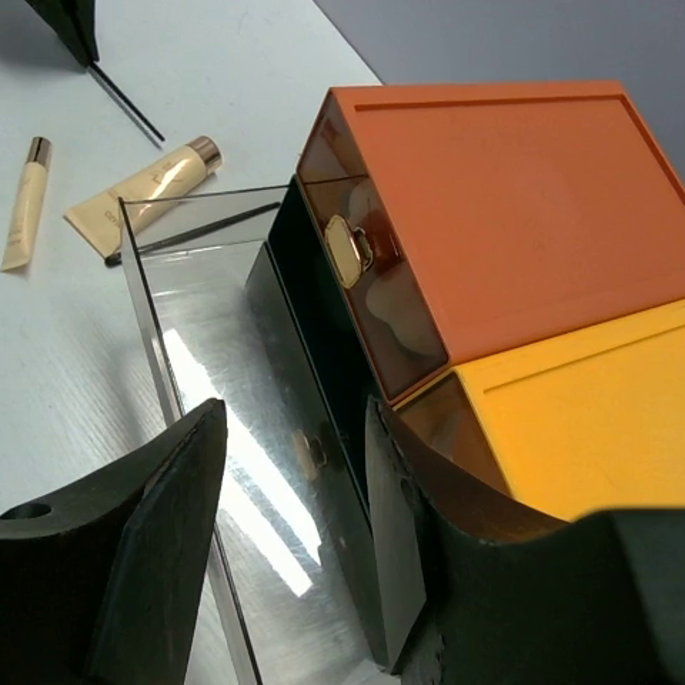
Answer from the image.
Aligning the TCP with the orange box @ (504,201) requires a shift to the right.
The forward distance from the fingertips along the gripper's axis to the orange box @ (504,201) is 178 millimetres.
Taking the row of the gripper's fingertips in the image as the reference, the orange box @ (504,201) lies above it.
